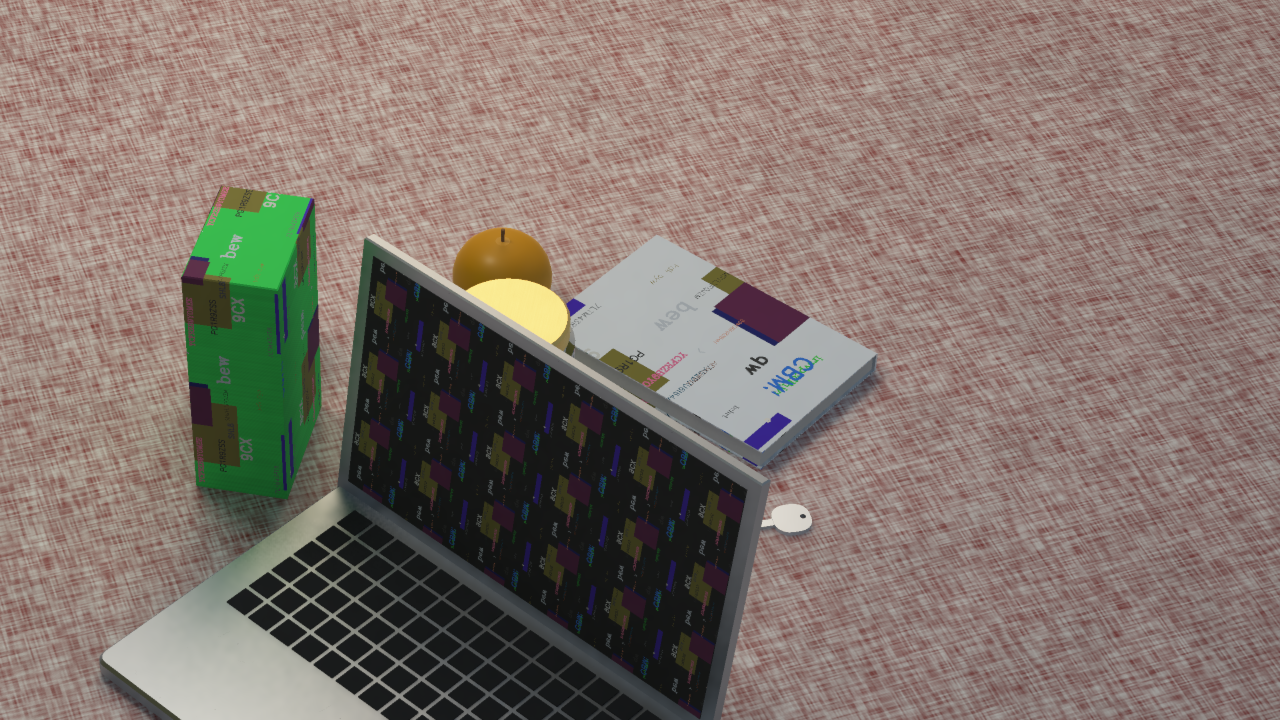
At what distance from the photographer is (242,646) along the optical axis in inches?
73.91

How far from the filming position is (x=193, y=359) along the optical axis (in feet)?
6.31

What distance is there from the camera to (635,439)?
1784 mm

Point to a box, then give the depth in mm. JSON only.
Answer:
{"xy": [253, 341], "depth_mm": 1903}

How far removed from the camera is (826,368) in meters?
2.08

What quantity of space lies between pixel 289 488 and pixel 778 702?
1.158ft

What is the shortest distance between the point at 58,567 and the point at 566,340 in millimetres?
349

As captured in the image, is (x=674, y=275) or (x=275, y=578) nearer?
(x=275, y=578)

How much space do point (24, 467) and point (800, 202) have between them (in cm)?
59.7

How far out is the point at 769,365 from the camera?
2084mm

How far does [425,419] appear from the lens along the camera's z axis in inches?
74.91

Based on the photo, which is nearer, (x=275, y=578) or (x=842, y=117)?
(x=275, y=578)

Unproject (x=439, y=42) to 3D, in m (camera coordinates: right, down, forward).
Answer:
(-0.154, -0.243, 2.370)

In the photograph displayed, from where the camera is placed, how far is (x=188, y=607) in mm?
1900

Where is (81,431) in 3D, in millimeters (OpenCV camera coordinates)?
(-367, 47, 2030)

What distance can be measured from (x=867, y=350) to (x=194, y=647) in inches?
20.21

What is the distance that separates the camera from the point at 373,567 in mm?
1931

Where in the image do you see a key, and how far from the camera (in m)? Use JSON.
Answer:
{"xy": [789, 520], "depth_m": 1.992}

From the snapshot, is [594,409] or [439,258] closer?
[594,409]
